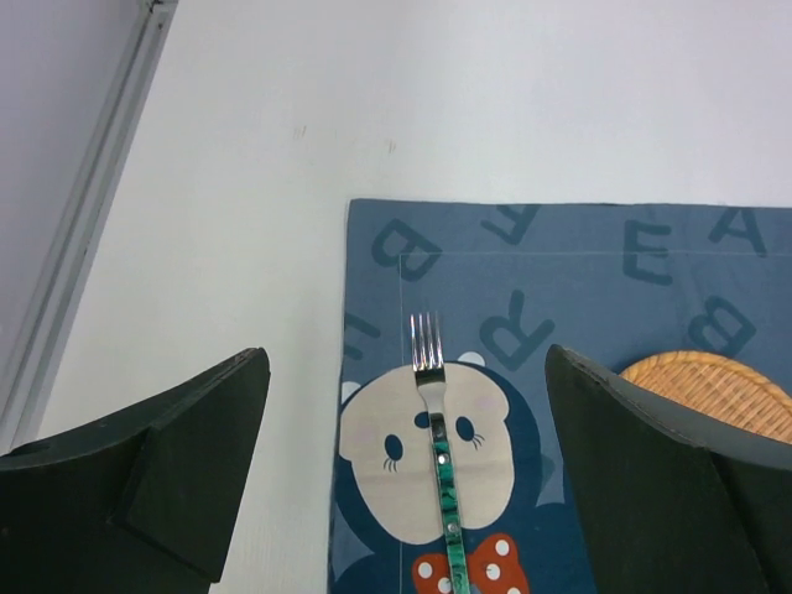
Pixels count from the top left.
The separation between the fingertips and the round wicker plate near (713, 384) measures 33 cm.
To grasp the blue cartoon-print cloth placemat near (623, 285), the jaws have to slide right.
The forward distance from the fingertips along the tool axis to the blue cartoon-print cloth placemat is 19 cm.
